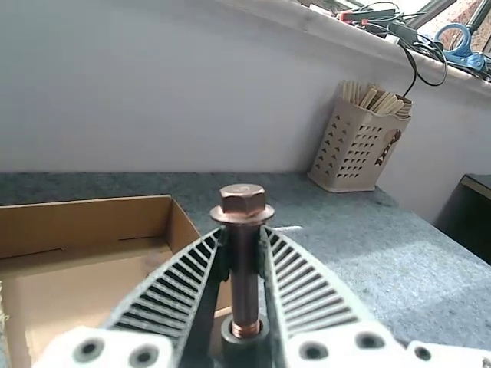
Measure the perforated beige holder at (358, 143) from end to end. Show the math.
True span ≈ 15.4 cm
Endpoints: (341, 191), (372, 112)
Apparent span = √((372 − 341)² + (191 − 112)²) = 85 px
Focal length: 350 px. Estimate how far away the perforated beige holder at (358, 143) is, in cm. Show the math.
Distance = focal length × true span / apparent span = 350 × 15.4 / 85 = 63.4 cm
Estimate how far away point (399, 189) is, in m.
0.856
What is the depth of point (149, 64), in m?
0.410
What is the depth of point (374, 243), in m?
0.512
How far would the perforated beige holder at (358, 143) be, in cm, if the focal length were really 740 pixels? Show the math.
Distance = focal length × true span / apparent span = 740 × 15.4 / 85 = 134.1 cm
